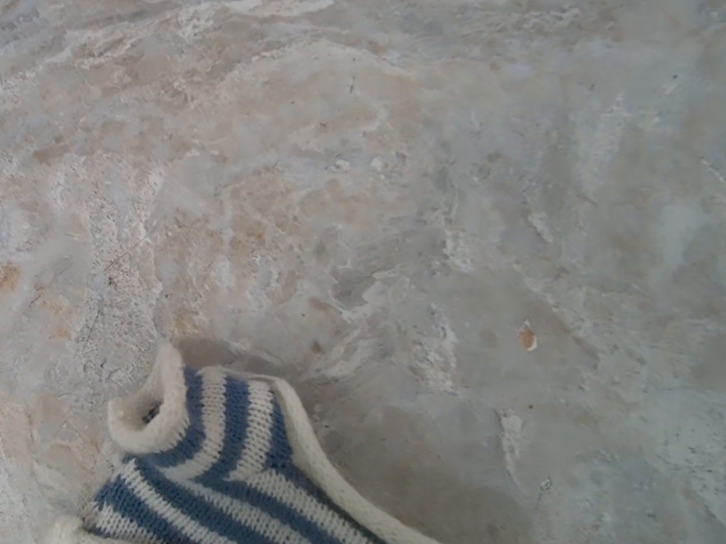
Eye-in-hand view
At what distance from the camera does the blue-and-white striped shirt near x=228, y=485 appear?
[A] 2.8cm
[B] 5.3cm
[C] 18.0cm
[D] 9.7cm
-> C
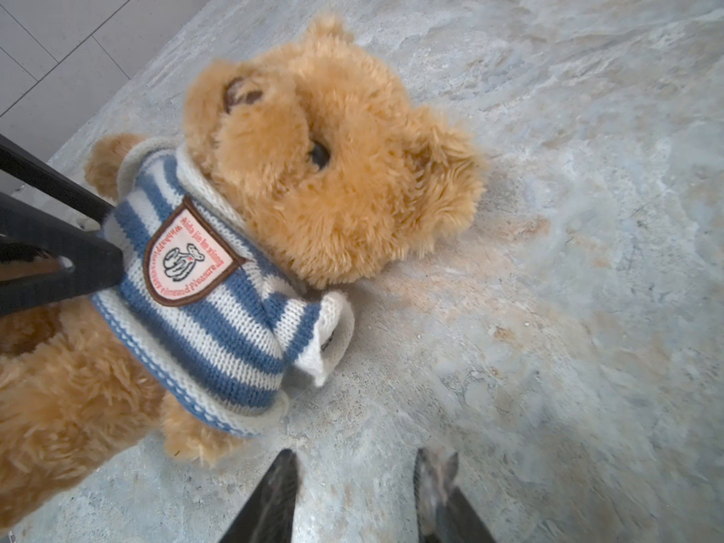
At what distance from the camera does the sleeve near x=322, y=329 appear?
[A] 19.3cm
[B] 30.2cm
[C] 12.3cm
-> C
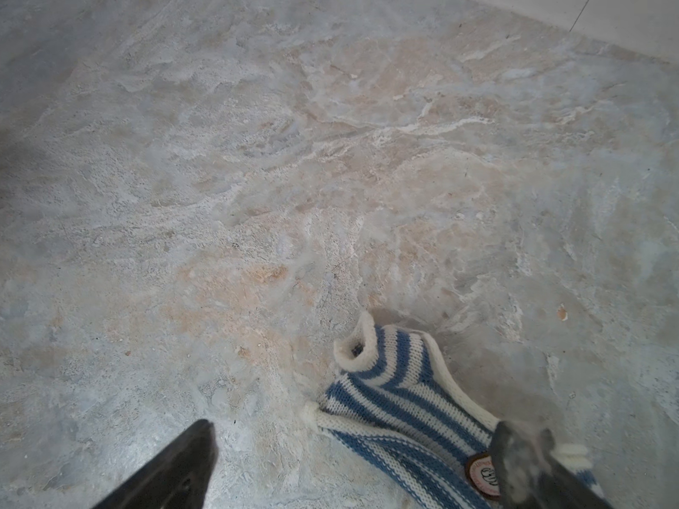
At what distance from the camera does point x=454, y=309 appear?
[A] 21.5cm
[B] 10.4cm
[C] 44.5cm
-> A
